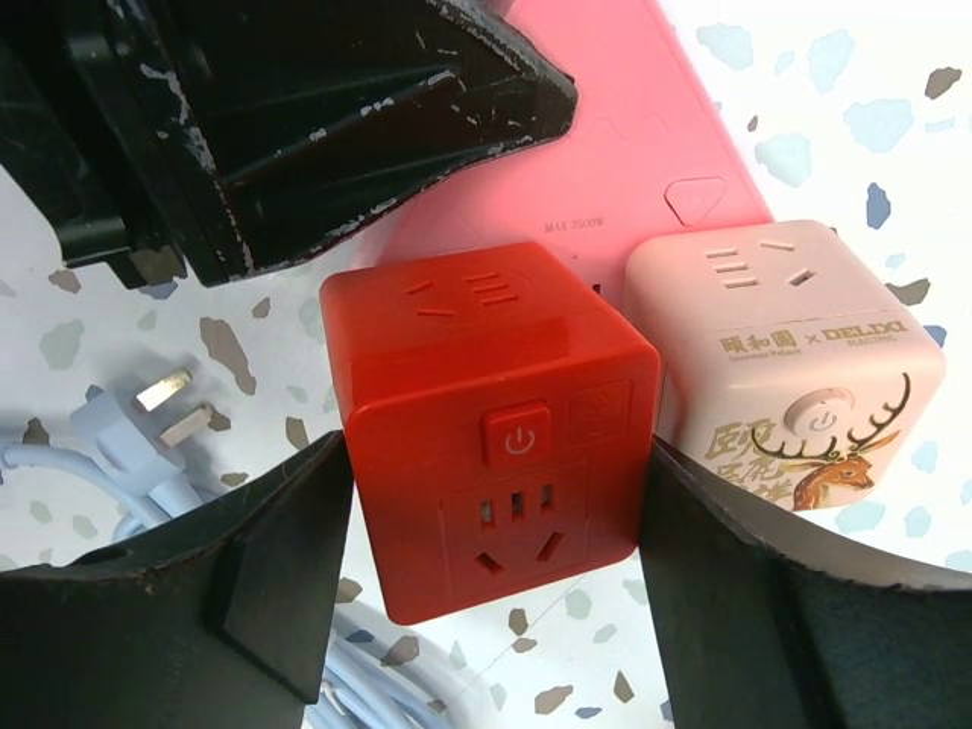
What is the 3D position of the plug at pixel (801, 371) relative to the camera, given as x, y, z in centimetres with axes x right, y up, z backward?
6.1, 0.0, -12.0

